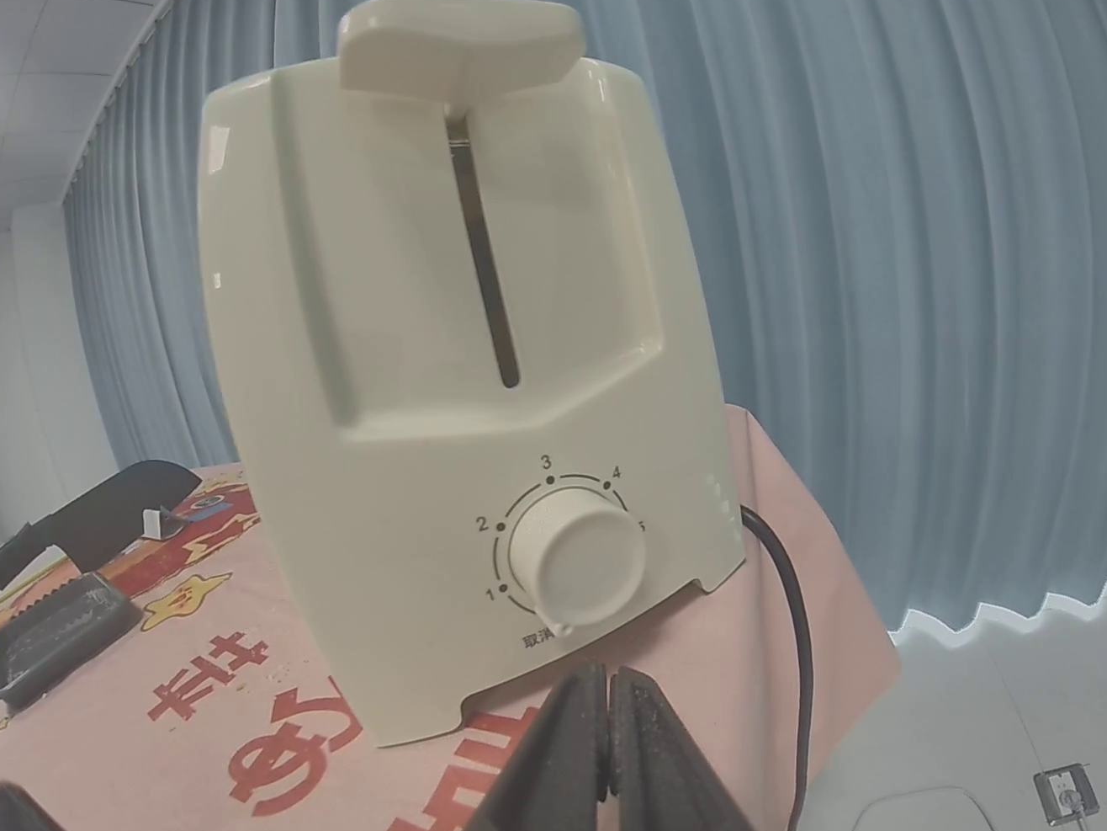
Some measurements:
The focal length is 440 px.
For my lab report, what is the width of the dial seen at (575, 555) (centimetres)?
Roughly 3cm.
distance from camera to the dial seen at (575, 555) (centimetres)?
Roughly 9cm.
